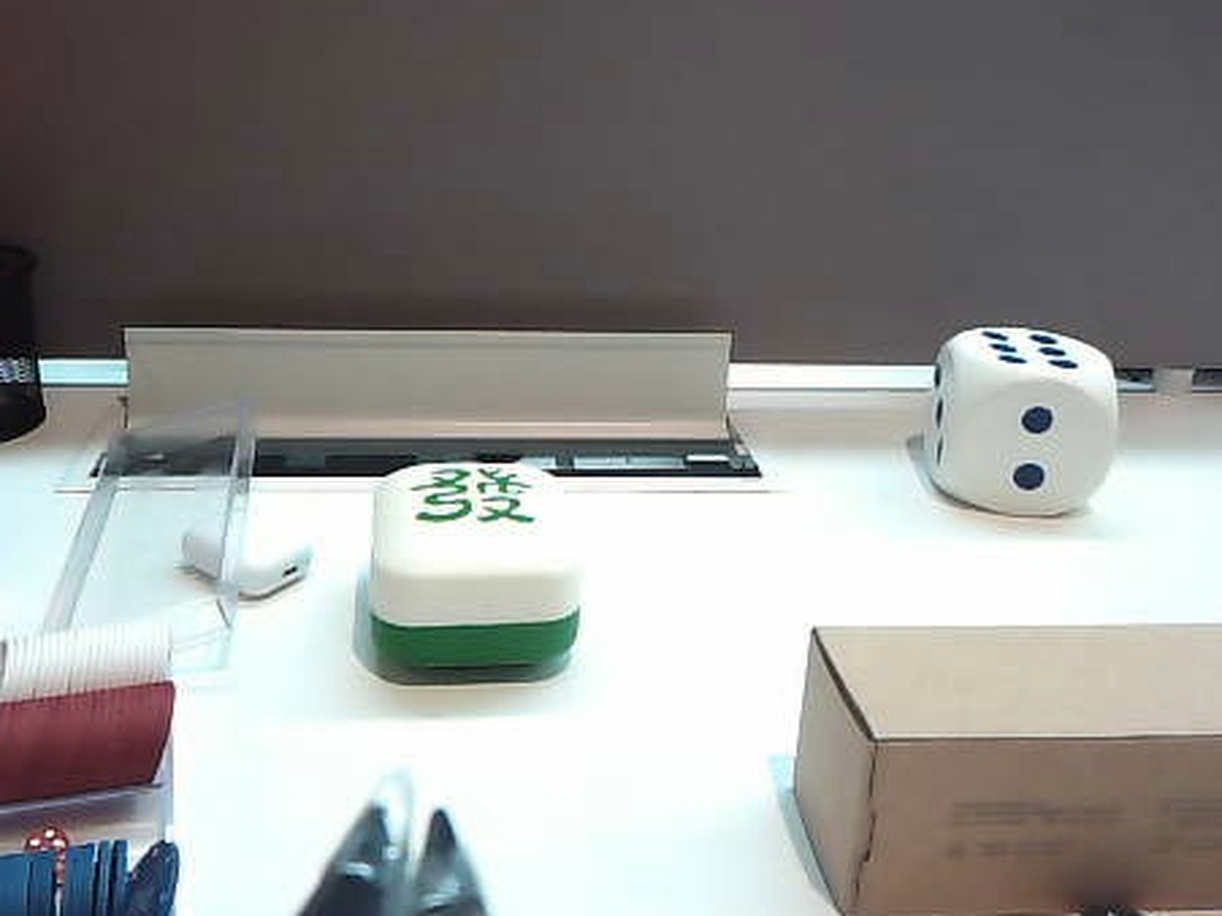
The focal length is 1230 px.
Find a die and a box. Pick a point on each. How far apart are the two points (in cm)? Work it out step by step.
Die: pixel (1025, 397), depth: about 62.9 cm
Box: pixel (1152, 768), depth: about 37.4 cm
Offset across the image: about 12.5 cm
Depth offset = 62.9 - 37.4 = 25.5 cm
Total distance = sqrt(offset across the image^2 + depth offset^2) = sqrt(12.5^2 + 25.5^2) = 28.4 cm
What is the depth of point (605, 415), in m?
0.76
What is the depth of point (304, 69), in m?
0.71
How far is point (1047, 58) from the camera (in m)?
0.73
